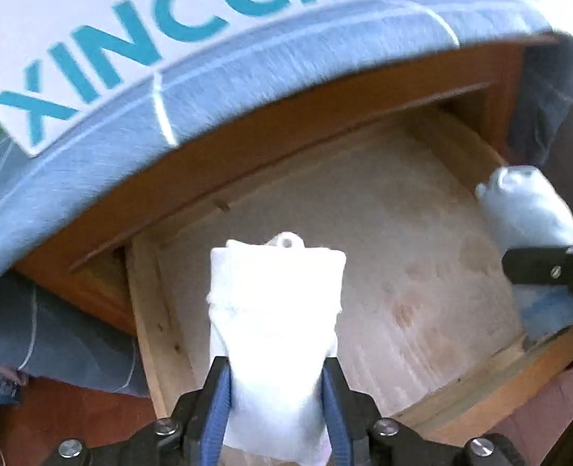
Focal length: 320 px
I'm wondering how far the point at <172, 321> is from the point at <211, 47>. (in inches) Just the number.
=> 9.8
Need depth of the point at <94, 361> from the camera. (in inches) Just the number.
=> 9.1
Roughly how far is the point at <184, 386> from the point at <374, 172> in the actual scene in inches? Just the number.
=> 11.5
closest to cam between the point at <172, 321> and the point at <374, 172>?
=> point at <172, 321>
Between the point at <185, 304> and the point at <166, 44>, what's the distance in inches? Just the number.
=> 9.6
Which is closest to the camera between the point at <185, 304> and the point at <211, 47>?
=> point at <211, 47>
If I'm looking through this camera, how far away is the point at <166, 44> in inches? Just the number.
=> 4.7
